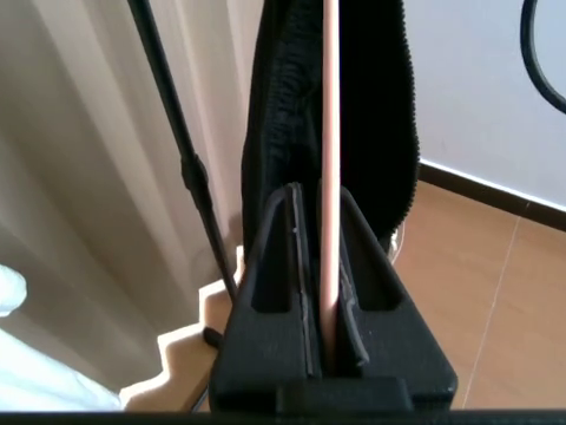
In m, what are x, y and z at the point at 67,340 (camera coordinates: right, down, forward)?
(-0.427, 0.254, 0.746)

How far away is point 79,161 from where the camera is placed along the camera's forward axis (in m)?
0.645

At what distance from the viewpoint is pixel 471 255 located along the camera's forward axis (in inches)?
59.81

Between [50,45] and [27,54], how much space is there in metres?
0.033

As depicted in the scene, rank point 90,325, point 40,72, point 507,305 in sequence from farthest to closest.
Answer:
point 507,305 > point 90,325 > point 40,72

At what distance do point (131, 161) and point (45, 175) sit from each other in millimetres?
169

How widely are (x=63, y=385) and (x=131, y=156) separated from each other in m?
0.422

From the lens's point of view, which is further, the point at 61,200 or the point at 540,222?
the point at 540,222

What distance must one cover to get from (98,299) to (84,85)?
17.19 inches

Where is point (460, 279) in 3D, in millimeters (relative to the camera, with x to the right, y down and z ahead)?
(672, 253, 1454)

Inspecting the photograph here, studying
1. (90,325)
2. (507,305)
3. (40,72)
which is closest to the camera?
(40,72)

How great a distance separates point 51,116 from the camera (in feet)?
1.890

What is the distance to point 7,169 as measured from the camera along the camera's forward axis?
0.548m

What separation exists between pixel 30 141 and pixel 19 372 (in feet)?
1.105

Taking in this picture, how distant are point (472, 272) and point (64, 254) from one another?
137.8 centimetres

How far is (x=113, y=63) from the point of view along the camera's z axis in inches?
24.47

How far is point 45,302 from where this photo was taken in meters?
0.665

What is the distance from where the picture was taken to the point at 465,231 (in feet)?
5.252

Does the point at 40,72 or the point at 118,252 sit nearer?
the point at 40,72

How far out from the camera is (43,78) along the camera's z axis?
0.543 metres

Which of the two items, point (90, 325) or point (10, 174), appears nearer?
point (10, 174)

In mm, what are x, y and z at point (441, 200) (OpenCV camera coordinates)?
(711, -56, 1726)

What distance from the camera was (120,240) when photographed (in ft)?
2.617
